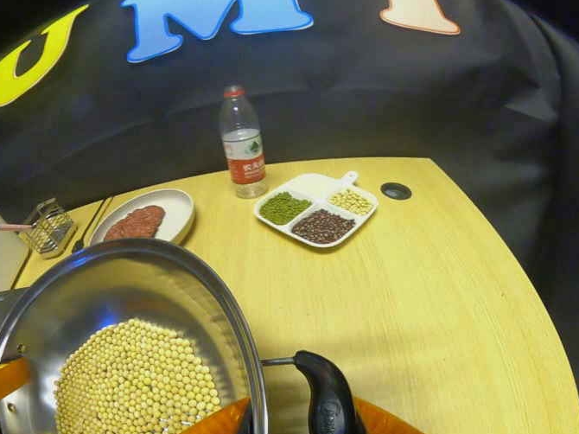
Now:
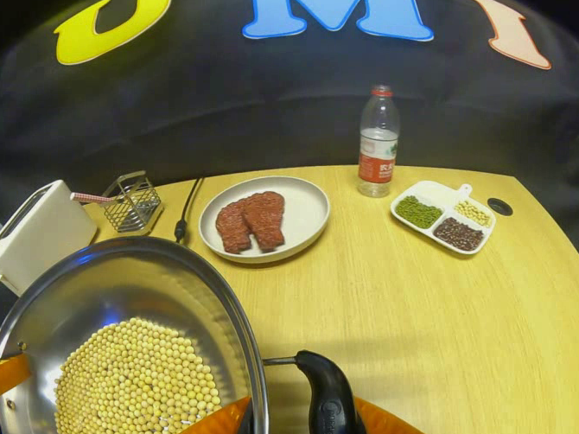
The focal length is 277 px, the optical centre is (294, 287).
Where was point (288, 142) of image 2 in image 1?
[176, 154]
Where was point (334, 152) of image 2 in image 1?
[221, 158]
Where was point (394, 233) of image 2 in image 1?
[255, 234]
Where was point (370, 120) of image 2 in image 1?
[228, 123]
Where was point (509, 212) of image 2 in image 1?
[407, 196]
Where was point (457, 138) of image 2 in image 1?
[350, 125]
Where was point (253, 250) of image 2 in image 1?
hidden
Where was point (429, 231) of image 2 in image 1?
[287, 227]
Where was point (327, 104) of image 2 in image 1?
[206, 112]
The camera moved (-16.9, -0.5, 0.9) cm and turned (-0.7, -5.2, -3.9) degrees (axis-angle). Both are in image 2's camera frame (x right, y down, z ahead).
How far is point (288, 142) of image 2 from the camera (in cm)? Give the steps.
Match in image 1: (176, 154)
Lens distortion: too large to triangulate
Estimated depth: about 49.6 cm
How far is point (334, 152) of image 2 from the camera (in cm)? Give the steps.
Match in image 1: (221, 158)
Lens distortion: too large to triangulate
Estimated depth: about 51.5 cm
